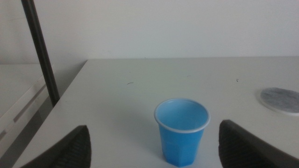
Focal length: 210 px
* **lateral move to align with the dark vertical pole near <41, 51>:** left: 218 mm
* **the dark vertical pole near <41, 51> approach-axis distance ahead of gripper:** 318 mm
